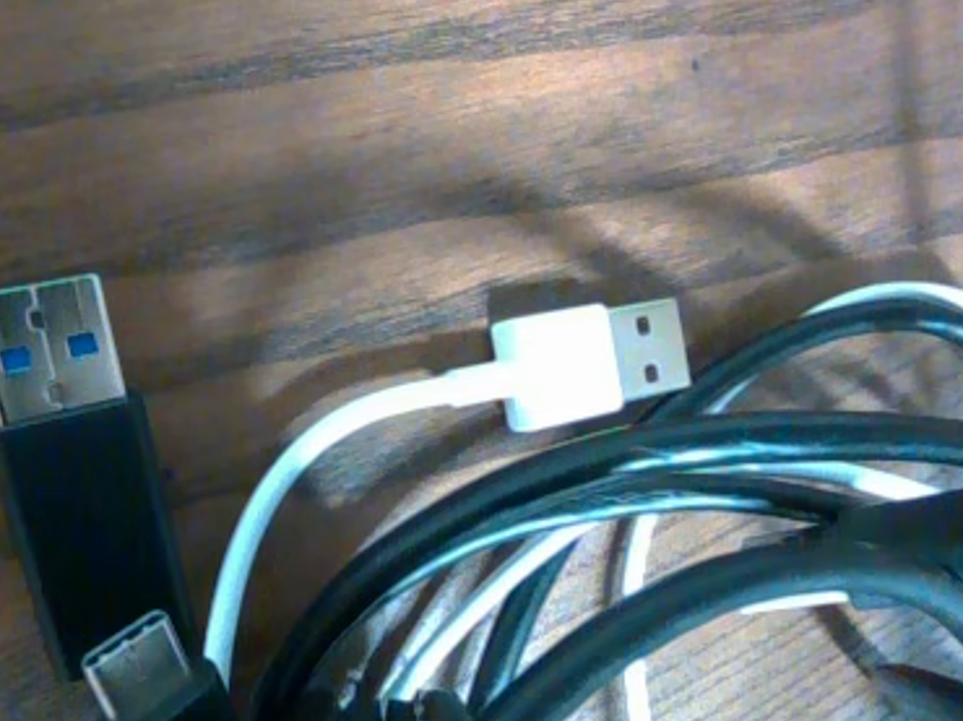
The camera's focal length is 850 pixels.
1. i need the depth for the black USB plug located at (71, 441)
approximately 3.2 inches
2. Before I do anything, I need to know how wide the black USB plug located at (71, 441) is.
approximately 0.6 inches
3. I'd like the real length of the black USB plug located at (71, 441), please.
approximately 1.3 inches
